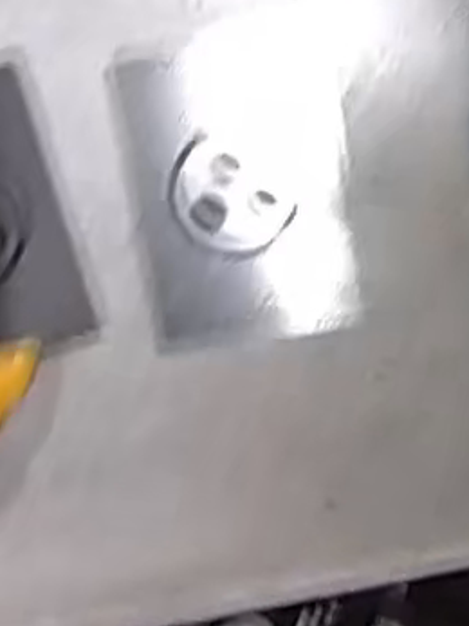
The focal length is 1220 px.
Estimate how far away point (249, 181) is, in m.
0.35
